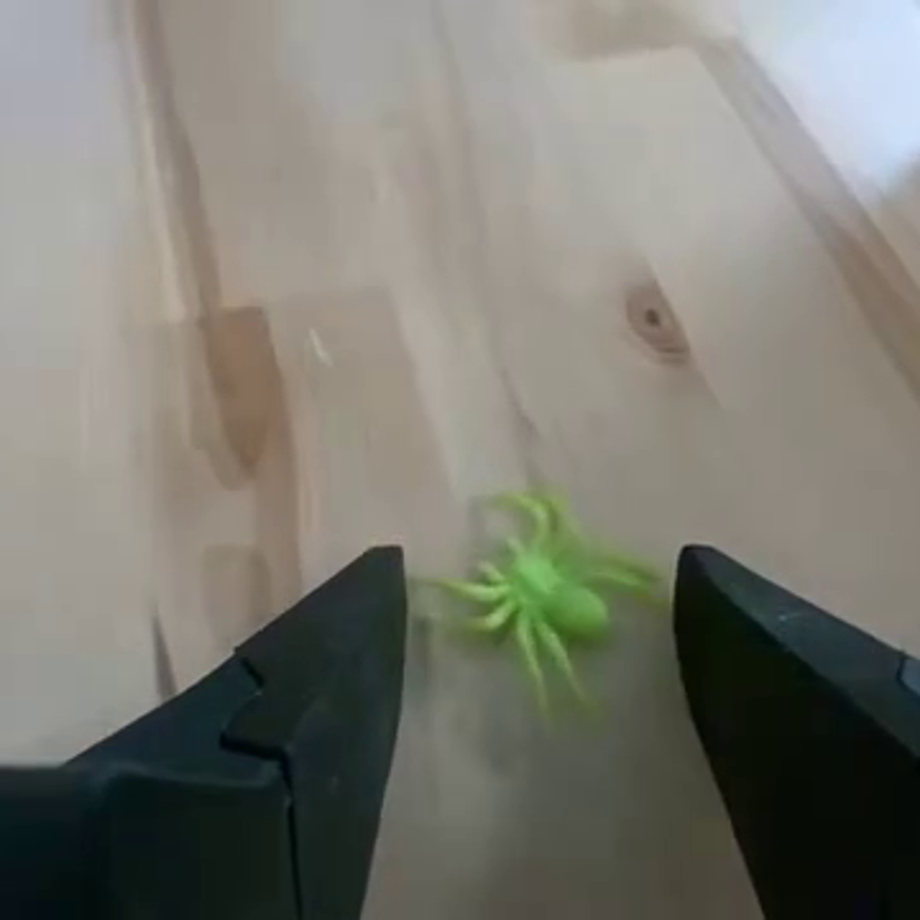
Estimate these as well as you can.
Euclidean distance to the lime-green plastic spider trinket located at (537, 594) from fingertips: 0.4 cm.
